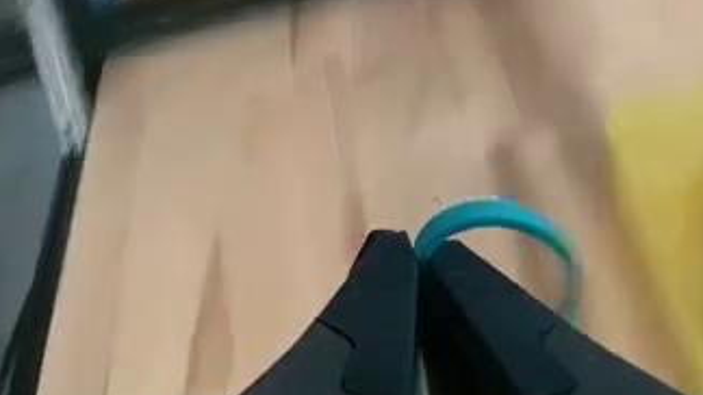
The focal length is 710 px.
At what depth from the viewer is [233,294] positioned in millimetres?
463

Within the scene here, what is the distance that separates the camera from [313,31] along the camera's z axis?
60.6 cm

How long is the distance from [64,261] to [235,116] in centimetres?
16.8

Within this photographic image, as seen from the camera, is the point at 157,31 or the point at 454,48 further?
the point at 157,31

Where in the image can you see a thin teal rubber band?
[513, 226]

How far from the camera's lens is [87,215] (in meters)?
0.542

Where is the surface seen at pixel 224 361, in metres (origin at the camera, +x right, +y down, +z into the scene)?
(-0.076, 0.098, 0.434)

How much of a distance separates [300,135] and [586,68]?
216mm

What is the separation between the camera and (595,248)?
1.355ft

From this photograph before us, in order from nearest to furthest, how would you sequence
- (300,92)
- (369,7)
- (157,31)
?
(300,92) < (369,7) < (157,31)

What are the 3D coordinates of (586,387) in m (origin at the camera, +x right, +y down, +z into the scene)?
(0.020, 0.016, 0.062)

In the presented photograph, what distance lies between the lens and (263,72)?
1.931 feet

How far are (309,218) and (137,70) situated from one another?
0.865 feet

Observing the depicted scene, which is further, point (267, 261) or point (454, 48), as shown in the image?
point (454, 48)

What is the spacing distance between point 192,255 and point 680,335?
1.008 feet

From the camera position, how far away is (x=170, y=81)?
617mm

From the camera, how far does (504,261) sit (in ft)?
1.386

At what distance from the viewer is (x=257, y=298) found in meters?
0.455
